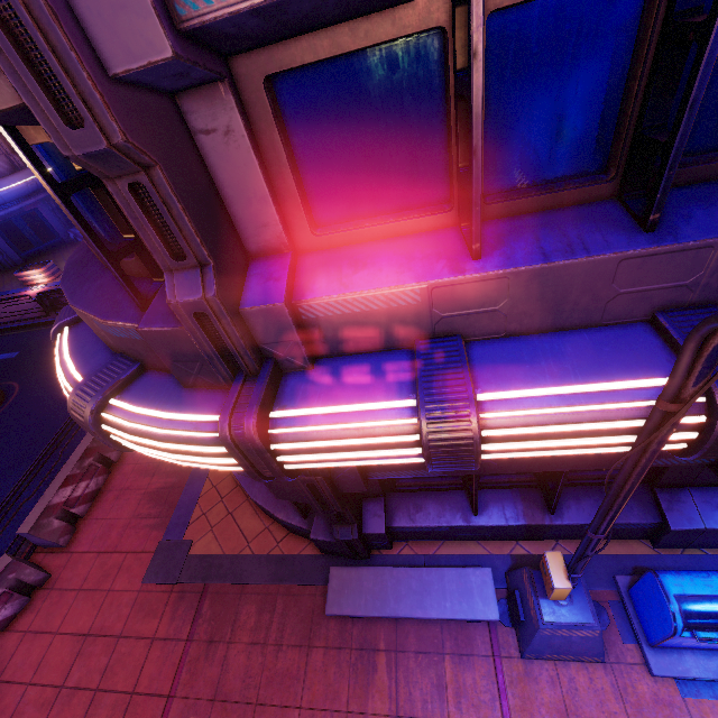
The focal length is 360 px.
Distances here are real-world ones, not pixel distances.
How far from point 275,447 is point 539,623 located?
13.9 ft

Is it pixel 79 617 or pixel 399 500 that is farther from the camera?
pixel 79 617

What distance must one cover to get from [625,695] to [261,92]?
25.1 feet

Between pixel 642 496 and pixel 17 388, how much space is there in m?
19.0

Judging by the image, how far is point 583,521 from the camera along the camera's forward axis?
217 inches

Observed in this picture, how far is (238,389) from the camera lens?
3002 millimetres

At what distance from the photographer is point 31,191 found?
2262 cm

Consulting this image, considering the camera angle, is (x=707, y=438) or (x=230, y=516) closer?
(x=707, y=438)

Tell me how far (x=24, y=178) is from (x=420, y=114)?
30153mm

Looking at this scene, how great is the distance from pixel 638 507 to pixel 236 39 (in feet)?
23.8

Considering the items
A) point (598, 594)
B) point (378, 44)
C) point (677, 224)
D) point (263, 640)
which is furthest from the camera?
point (263, 640)

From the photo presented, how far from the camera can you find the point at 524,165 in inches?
109

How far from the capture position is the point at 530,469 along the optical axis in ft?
14.8

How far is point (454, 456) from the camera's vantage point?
266 centimetres

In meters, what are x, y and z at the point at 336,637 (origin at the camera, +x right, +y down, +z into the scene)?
(-0.37, 4.43, 5.71)

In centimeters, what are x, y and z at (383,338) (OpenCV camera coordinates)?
(21, -18, 315)

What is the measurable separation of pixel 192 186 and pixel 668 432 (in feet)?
11.0

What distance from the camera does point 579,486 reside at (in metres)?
5.77

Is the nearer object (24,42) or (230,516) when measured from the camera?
(24,42)

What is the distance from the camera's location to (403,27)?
2.14 metres

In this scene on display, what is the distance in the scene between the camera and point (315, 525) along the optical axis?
6.25 metres

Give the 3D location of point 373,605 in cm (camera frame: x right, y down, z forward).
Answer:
(21, 362, 528)

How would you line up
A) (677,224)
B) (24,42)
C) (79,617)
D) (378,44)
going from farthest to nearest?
(79,617), (677,224), (378,44), (24,42)
